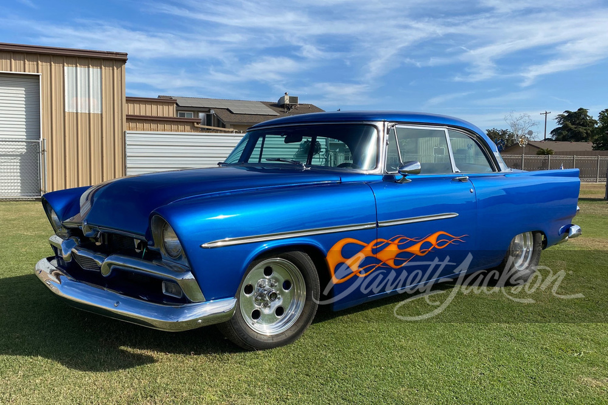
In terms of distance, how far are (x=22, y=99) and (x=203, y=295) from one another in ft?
42.8

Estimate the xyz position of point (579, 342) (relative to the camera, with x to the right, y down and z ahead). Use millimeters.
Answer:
(1769, 897, 3150)

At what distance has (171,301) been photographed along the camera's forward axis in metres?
2.62

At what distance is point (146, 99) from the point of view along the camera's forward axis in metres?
21.4

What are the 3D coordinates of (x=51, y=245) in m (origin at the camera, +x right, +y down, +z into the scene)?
(-1.83, 0.31, 3.56)

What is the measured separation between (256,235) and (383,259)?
1.06 m

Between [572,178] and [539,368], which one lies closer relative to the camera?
[539,368]

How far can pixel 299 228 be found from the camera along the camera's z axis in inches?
112

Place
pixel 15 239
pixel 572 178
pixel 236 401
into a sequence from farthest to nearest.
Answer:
pixel 15 239, pixel 572 178, pixel 236 401

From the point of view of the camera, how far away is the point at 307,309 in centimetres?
306

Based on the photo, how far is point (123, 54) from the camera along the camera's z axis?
1341 centimetres

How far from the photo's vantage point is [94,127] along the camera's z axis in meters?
13.5

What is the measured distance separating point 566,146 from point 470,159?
51248 mm

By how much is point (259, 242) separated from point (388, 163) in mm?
1355

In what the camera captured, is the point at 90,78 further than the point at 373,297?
Yes

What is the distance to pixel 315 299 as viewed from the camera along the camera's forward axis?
307 cm

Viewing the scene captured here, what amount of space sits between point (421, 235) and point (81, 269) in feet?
7.64

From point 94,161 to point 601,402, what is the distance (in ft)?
44.0

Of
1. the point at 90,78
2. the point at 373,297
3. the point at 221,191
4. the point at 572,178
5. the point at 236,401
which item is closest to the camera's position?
the point at 236,401

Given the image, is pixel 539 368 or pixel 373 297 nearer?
pixel 539 368

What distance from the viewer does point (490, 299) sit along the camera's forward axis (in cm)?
412

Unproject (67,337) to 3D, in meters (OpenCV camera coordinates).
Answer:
(-1.47, 0.84, 3.06)

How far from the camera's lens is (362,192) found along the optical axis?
3230 millimetres
